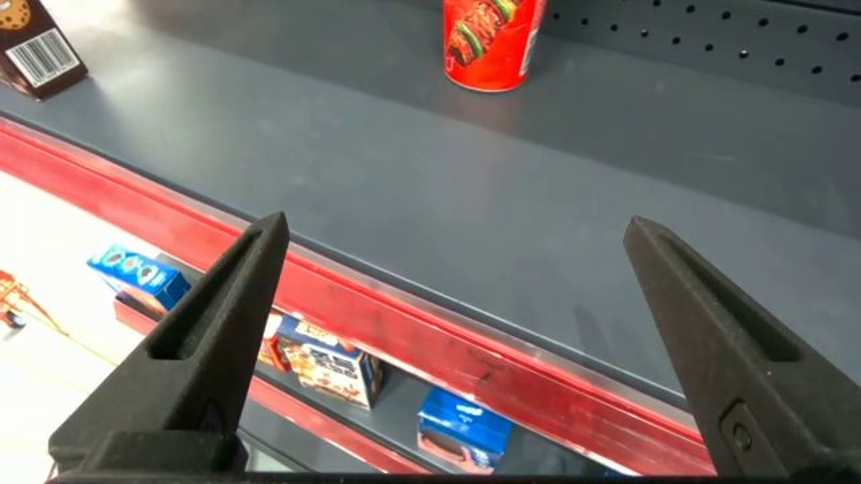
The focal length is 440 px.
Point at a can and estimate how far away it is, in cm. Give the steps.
Pixel: (489, 26)
Endpoints: (444, 46), (533, 46)
Span in pixels = 533 − 444 = 89 px
True span ≈ 6.3 cm
Depth = focal length × true span ÷ span in pixels = 440 × 6.3 ÷ 89 = 31.1 cm
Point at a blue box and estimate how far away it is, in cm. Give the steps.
Pixel: (464, 432)
Endpoints: (420, 412), (503, 453)
Span in pixels = √((503 − 420)² + (453 − 412)²) = 93 px
True span ≈ 9.1 cm
Depth = focal length × true span ÷ span in pixels = 440 × 9.1 ÷ 93 = 43.1 cm
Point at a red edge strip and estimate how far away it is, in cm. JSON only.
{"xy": [599, 424], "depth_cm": 19.9}
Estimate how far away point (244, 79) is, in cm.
32.3
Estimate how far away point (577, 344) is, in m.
0.202
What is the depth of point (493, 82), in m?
0.317
